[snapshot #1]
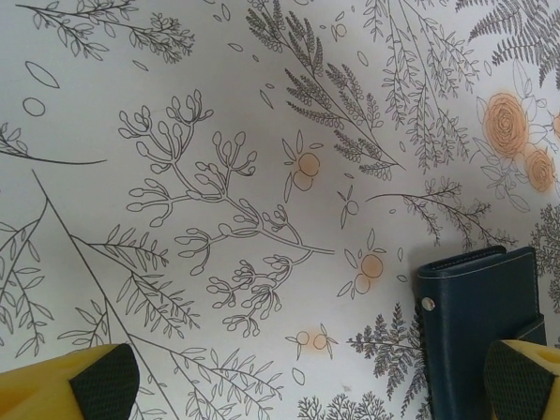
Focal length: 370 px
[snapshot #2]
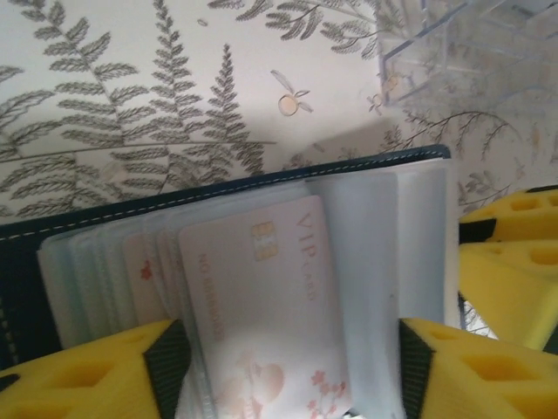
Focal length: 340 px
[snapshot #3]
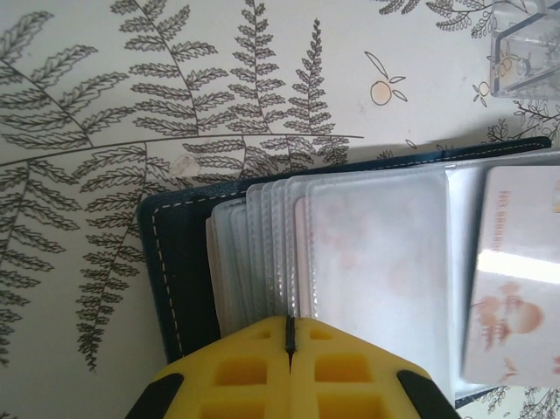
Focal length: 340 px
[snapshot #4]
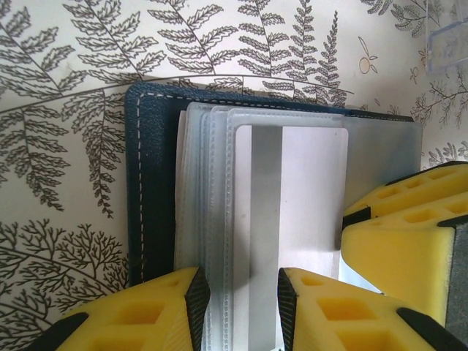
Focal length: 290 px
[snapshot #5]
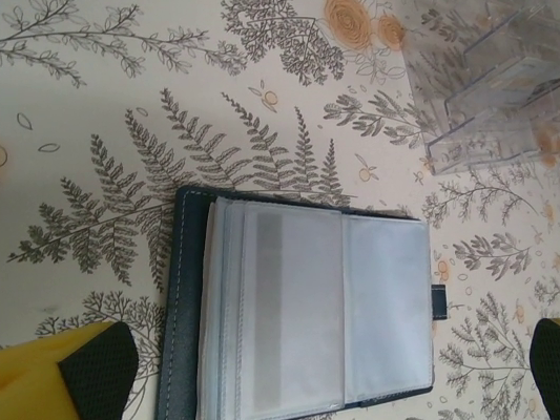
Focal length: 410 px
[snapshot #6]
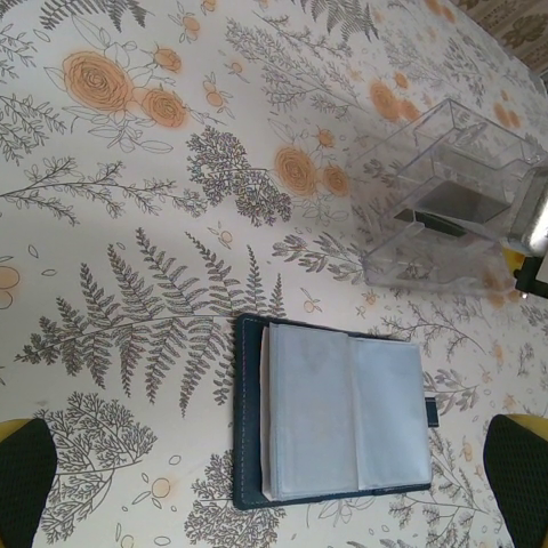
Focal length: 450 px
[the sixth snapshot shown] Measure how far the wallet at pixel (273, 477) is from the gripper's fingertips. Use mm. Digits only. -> 154
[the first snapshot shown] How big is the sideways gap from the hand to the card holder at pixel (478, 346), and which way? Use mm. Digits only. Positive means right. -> +84
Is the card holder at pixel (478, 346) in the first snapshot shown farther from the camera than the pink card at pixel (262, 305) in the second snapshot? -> Yes
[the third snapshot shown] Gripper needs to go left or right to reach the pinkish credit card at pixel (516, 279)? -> right
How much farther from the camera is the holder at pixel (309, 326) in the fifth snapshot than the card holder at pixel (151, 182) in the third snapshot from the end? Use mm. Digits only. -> 109
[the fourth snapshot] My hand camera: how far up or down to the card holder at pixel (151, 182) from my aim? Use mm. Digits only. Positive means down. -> -34
